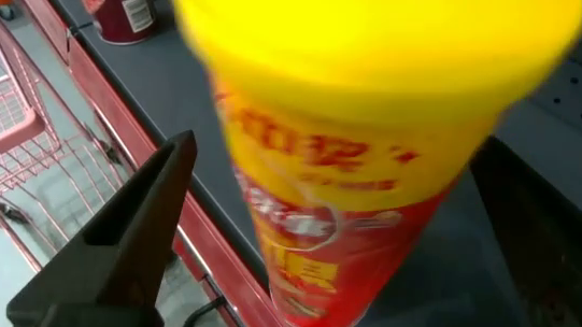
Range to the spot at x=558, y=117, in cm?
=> The camera is 31.8 cm from the spot at x=558, y=117.
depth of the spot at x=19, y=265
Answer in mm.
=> Estimated at 1190 mm.
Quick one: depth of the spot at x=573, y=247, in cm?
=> It's 7.6 cm away.
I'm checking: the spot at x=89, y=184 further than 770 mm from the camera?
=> Yes
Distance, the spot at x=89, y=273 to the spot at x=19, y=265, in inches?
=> Approximately 56.2 in.
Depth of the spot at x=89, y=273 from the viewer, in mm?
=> Looks like 72 mm.
